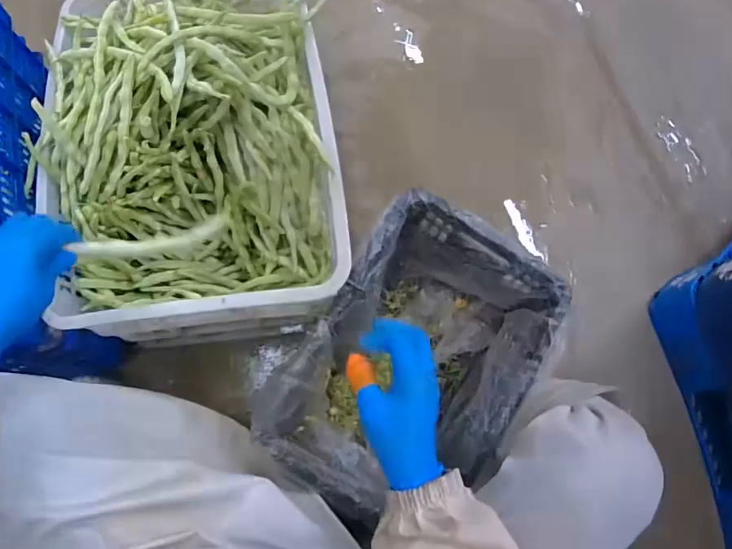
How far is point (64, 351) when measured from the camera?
591mm

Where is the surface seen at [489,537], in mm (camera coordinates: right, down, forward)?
(106, 200, 347)

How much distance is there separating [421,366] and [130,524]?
12.11 inches

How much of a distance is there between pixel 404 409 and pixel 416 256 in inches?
16.09

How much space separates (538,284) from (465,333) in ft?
0.63

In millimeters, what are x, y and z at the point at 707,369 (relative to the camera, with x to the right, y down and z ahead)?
(561, 133, 661)

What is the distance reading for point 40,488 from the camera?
14.05 inches

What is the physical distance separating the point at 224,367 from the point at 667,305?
749 mm

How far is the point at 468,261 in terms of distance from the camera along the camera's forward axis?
720mm

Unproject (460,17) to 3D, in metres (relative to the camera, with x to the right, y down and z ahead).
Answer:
(0.220, -0.541, 0.952)

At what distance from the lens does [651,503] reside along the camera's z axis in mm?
357

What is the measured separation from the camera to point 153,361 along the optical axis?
75.4cm

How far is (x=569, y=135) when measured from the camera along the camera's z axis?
0.89m

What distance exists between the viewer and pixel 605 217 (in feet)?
2.78

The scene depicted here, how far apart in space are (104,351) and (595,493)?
671 millimetres

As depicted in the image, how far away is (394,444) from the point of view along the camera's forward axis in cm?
38.3

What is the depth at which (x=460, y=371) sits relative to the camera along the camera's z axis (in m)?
0.79
